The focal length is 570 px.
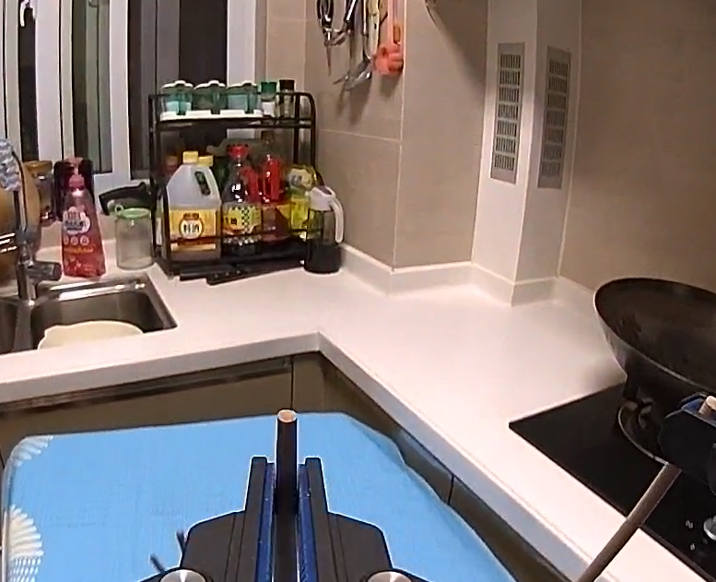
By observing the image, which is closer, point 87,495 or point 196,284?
point 87,495

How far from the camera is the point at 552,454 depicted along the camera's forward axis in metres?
0.68

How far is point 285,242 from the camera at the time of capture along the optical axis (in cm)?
139.3

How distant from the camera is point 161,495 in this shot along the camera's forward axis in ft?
2.04

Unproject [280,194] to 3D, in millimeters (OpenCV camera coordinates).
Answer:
(-188, -241, 1383)

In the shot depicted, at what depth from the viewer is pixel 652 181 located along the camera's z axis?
1.01 meters

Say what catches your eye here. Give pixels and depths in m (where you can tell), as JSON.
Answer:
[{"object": "blue-covered desk", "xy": [122, 498], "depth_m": 0.608}, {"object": "dark chopstick", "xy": [285, 461]}]

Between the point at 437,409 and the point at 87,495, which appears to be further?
the point at 437,409

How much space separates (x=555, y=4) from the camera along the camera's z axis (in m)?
1.02

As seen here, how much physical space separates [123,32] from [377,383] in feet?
3.64

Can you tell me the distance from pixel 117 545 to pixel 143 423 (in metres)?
0.38

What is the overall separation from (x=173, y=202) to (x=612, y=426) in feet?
3.26

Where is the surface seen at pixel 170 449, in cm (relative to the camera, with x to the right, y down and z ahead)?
(-24.7, 21.0, 70.4)

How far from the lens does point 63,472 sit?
0.63 meters

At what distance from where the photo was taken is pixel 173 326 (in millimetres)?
1027

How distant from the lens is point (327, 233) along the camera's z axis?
131.6 centimetres

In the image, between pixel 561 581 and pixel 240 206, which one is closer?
pixel 561 581

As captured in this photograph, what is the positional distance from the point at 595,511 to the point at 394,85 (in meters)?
0.87
